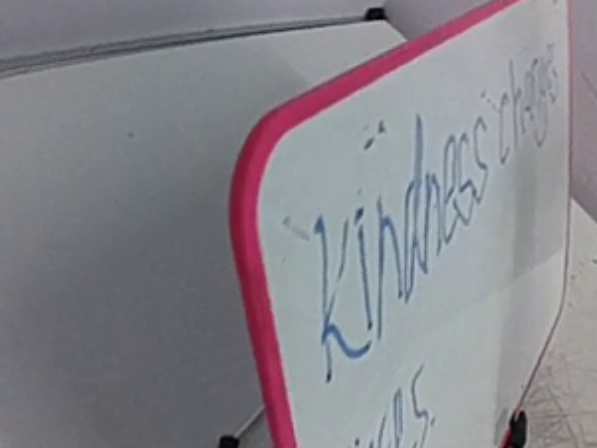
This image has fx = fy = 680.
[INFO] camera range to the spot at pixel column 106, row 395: 38.1 centimetres.
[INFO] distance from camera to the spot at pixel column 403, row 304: 25.2 centimetres.
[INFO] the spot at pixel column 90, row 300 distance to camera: 42.1 centimetres.
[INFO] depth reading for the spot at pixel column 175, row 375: 41.1 centimetres.
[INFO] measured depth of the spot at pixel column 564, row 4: 45.5 centimetres.
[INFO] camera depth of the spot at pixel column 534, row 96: 39.2 centimetres.
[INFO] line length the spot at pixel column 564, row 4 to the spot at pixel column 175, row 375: 37.7 centimetres.
